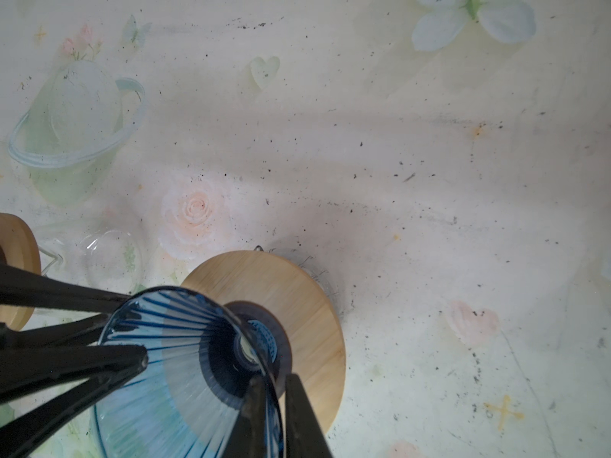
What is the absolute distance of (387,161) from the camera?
248 millimetres

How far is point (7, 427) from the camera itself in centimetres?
8.4

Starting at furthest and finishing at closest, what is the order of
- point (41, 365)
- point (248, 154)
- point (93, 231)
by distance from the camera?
point (93, 231) > point (248, 154) > point (41, 365)

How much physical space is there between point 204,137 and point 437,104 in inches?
9.20

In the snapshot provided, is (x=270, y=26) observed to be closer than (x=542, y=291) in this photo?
No

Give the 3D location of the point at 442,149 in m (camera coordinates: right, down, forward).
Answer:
(0.115, -0.063, 0.240)

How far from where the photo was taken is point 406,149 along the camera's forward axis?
0.806 ft

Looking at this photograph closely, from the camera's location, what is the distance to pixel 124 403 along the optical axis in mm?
112

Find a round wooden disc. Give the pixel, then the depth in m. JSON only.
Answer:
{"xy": [311, 302], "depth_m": 0.144}

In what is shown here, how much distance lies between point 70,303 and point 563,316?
12.63 inches

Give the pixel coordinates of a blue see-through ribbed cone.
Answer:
[173, 357]

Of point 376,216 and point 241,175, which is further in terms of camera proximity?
point 241,175

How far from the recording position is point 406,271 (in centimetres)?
23.8

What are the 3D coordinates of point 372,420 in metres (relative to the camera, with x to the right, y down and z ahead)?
(0.059, 0.163, 0.234)

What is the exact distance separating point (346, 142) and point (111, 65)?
13.11 inches

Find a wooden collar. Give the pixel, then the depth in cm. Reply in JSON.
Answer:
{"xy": [2, 245], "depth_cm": 18.1}

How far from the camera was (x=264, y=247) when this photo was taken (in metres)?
0.265

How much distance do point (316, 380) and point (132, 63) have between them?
0.405 meters

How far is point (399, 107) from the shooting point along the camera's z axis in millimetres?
250

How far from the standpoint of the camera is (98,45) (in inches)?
13.10
